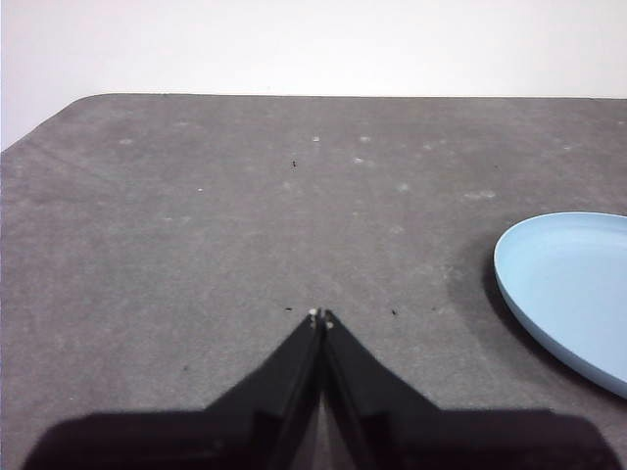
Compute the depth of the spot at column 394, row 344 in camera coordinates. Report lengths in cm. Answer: Approximately 28.1 centimeters.
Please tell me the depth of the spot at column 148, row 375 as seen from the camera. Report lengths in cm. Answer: It's 25.6 centimeters away.
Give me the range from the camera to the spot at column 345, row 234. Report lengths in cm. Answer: The depth is 38.7 centimeters.
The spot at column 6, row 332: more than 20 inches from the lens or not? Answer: no
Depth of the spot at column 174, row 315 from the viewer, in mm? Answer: 297 millimeters.
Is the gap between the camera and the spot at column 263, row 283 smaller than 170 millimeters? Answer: no
